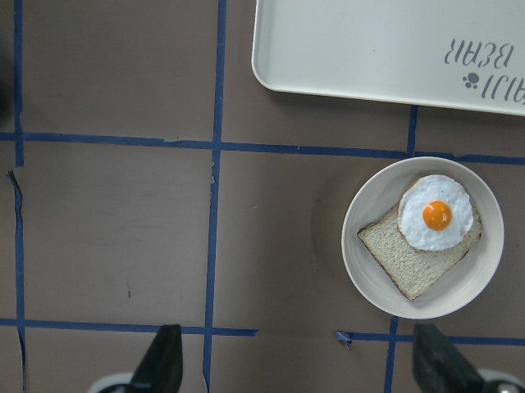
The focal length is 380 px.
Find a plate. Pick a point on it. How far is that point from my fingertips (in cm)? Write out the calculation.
Where the fingertips would meet: at (294, 333), depth ≈ 16.0 cm
Plate: at (467, 278), depth ≈ 47.8 cm
Ahead = object depth - fingertip depth = 47.8 - 16.0 = 31.8 cm
Right of the fingertips ≈ 24.3 cm
Down from the fingertips ≈ 4.7 cm
Distance = √(ahead² + right² + down²) = √(31.8² + 24.3² + 4.7²) = 40.3 cm
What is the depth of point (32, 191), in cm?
47.5
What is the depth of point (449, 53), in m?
0.463
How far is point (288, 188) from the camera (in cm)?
47.9
